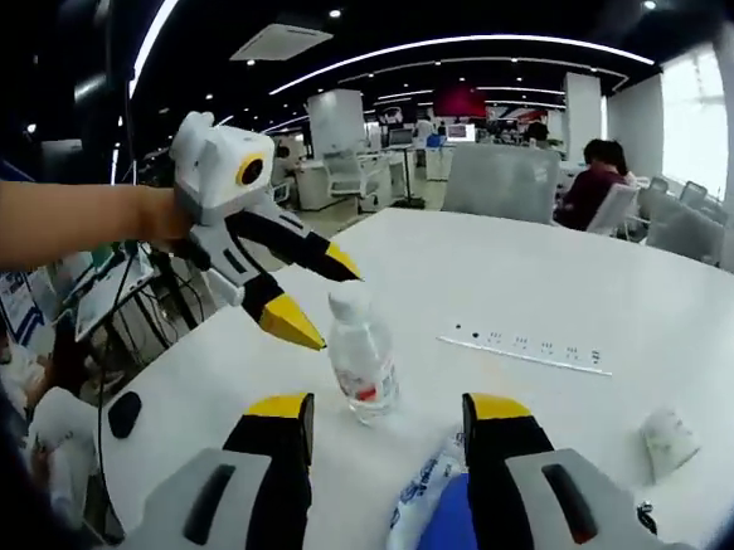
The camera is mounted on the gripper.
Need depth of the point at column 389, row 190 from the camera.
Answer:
3.56 m
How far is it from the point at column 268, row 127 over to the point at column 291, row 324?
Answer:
6.79 m
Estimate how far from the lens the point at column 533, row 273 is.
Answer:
0.50 m
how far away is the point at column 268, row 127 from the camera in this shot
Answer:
5.42 m
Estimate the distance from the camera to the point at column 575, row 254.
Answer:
0.55 m
